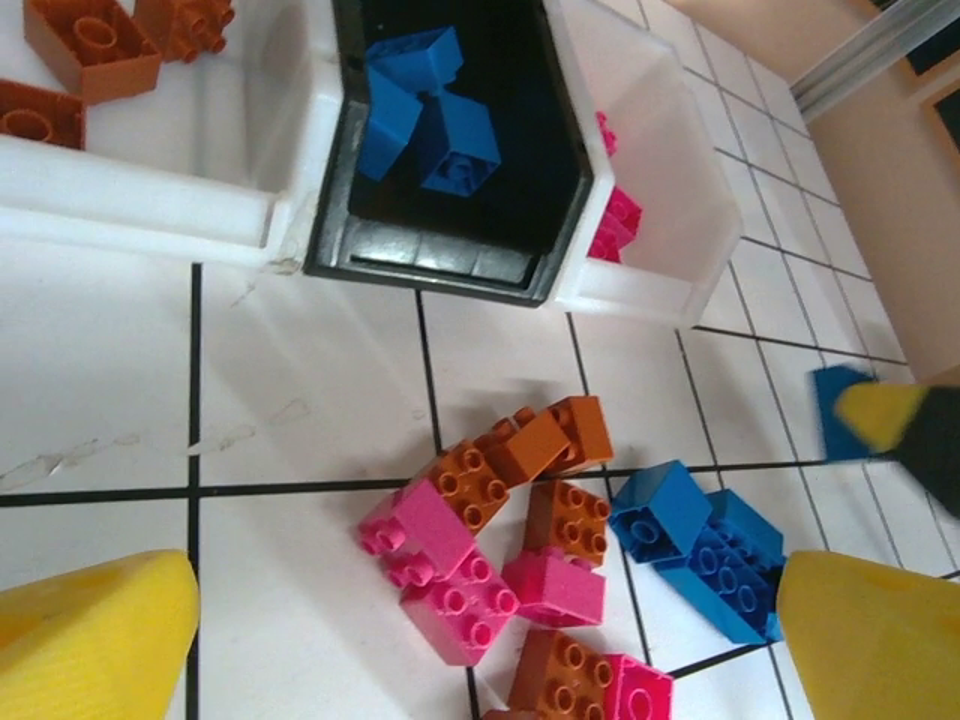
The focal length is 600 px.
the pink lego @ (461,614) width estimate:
3.6 centimeters
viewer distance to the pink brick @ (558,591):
23.1 centimeters
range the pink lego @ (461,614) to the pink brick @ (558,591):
4.0 centimeters
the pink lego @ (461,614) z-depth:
21.7 centimeters
